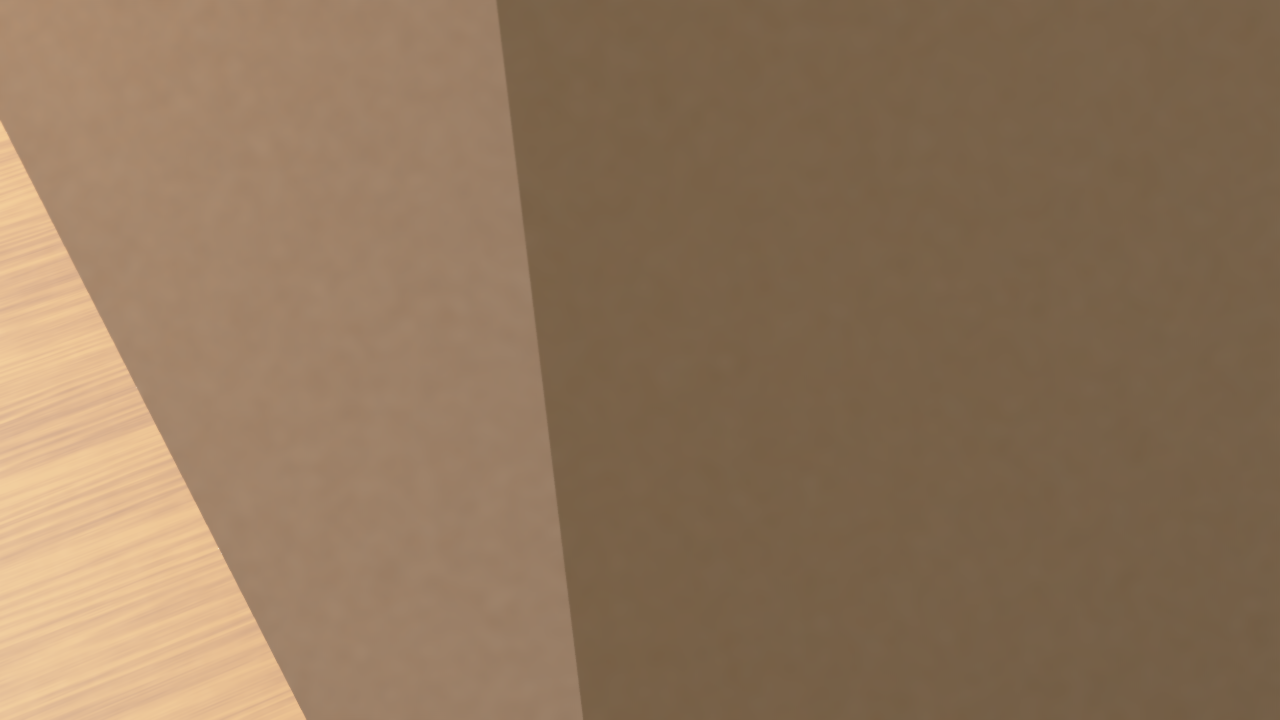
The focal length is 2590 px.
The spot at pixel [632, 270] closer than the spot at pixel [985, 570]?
yes
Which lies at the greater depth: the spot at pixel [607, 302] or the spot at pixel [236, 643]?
the spot at pixel [236, 643]
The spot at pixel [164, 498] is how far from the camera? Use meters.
approximately 0.399 metres
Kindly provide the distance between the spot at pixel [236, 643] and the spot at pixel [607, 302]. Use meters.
approximately 0.193 metres
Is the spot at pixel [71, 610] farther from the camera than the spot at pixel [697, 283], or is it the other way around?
the spot at pixel [71, 610]
